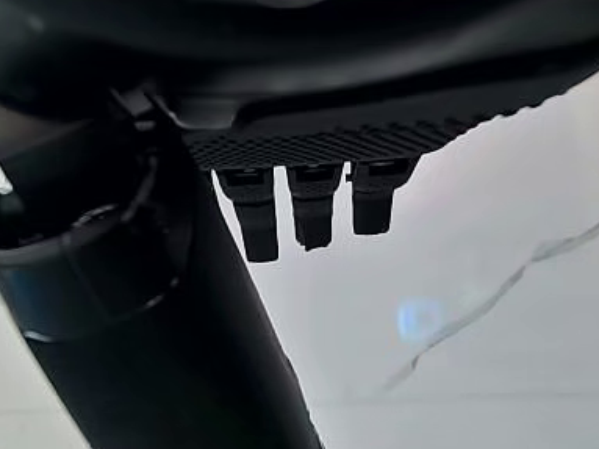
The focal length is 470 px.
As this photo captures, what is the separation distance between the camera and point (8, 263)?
0.056 metres

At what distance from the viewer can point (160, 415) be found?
65mm

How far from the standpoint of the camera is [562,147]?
1.794 ft

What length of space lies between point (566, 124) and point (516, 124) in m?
0.047

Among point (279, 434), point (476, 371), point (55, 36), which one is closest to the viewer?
point (55, 36)

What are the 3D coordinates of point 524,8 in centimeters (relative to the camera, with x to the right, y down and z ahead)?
(2.4, -2.3, 5.7)

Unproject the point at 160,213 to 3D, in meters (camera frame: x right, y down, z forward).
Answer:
(-0.018, -0.001, 0.061)

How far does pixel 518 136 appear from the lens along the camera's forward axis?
0.562 metres

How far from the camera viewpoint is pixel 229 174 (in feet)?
0.338

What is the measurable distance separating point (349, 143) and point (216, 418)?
49 mm

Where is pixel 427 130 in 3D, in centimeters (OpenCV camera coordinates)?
(2.0, -1.4, 7.7)

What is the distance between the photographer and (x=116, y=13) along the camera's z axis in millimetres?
50

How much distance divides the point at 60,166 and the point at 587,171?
58.4 centimetres

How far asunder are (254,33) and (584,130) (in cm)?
57.9

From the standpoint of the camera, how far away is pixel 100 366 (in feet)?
0.201

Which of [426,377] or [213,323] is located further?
[426,377]

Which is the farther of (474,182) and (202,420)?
(474,182)

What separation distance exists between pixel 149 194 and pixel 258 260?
0.112 metres

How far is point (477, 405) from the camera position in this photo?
535mm

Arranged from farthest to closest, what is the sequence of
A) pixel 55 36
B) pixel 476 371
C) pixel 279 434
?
pixel 476 371, pixel 279 434, pixel 55 36

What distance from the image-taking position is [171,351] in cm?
6.4

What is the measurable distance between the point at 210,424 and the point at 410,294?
52.8 cm
